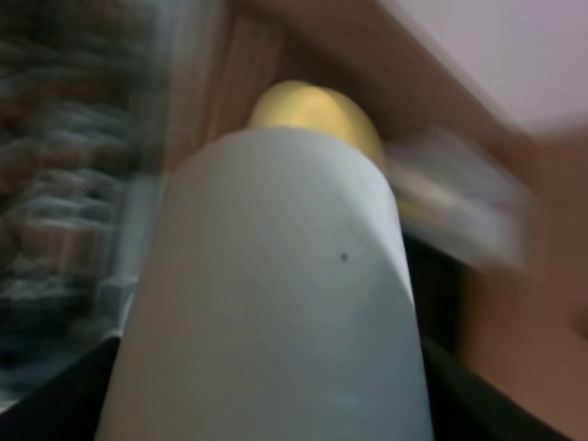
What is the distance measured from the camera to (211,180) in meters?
0.09

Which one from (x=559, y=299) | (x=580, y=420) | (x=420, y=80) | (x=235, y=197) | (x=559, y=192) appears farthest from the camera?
(x=559, y=192)

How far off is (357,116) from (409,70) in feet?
0.60

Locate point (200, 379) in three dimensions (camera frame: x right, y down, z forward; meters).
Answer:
(-0.015, 0.025, 0.062)

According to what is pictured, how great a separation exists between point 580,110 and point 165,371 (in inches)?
41.28

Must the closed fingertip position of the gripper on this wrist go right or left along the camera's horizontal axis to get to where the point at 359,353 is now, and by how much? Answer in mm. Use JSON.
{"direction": "right", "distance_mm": 20}

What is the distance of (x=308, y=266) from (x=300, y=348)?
0.051ft

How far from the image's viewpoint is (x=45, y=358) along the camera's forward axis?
0.25 metres

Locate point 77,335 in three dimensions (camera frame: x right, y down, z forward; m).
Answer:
(-0.156, 0.083, 0.273)

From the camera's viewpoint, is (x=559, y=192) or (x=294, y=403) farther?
(x=559, y=192)

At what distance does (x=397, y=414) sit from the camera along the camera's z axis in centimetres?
6.8

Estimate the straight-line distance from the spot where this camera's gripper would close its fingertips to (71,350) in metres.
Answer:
0.23

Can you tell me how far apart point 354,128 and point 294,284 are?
46.6 cm

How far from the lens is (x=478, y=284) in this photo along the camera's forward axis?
77.0cm

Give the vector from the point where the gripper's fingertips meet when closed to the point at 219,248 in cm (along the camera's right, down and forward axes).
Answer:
(-0.6, -2.8, -1.7)

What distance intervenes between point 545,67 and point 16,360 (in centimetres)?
88.4

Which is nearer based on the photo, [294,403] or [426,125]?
[294,403]

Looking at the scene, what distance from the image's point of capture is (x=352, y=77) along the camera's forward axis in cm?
52.6

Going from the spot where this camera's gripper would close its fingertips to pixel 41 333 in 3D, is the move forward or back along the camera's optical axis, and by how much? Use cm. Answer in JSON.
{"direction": "forward", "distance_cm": 16.5}

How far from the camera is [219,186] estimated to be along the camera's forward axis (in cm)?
8.9

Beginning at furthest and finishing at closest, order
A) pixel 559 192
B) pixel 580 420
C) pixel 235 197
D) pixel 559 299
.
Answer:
1. pixel 559 192
2. pixel 559 299
3. pixel 580 420
4. pixel 235 197

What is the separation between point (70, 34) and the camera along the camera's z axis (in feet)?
0.92

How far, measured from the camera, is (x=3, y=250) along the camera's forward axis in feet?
0.81

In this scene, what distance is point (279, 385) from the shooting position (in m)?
0.06

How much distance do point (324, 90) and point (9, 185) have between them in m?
0.35

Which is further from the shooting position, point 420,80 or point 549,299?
point 549,299

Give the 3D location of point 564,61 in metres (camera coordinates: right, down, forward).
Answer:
(0.467, -0.276, 0.728)
